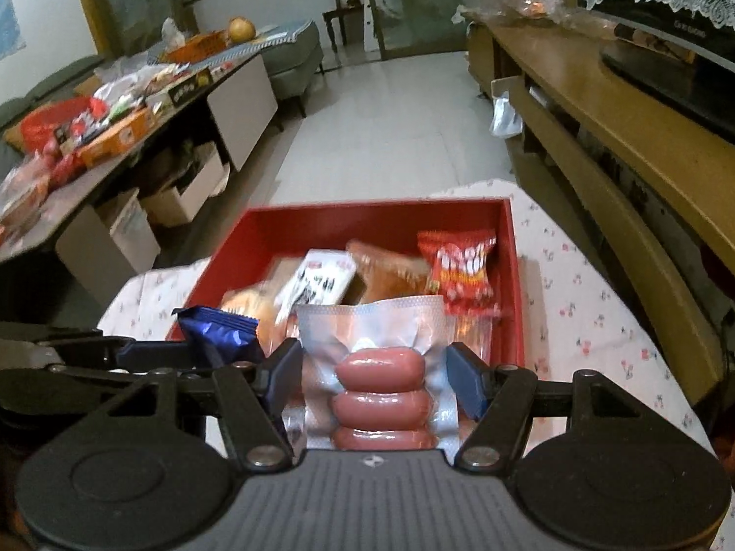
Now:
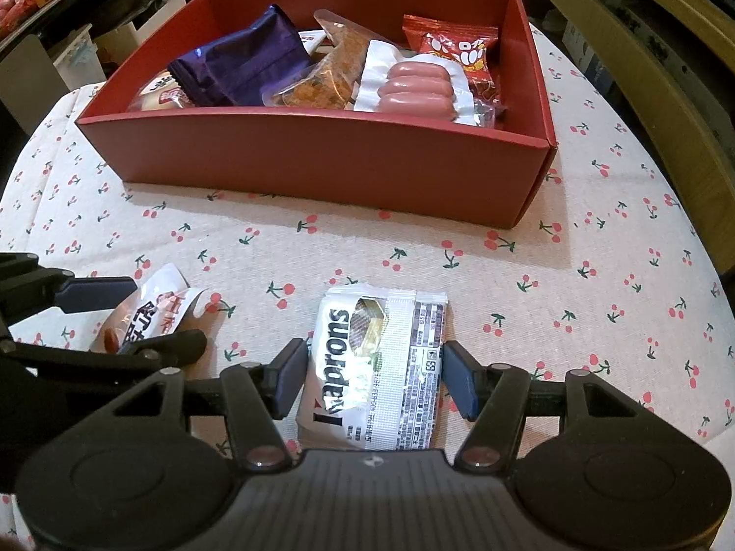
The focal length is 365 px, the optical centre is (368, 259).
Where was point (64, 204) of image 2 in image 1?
hidden
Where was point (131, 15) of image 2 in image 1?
[173, 177]
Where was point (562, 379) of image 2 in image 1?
hidden
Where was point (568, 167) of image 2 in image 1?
[554, 353]
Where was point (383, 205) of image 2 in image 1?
hidden
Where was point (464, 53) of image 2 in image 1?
[469, 262]
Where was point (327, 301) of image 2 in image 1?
hidden
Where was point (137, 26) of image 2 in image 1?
[180, 191]
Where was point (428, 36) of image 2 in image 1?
[439, 254]
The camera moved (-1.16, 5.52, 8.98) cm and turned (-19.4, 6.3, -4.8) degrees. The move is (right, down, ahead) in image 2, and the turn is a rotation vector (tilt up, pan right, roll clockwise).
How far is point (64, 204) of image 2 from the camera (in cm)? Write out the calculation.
Match in image 1: hidden, so can't triangulate
Depth ≈ 23.2 cm
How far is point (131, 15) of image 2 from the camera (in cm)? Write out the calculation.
Match in image 1: (173, 177)
Lens distortion: too large to triangulate
Depth ≈ 59.3 cm
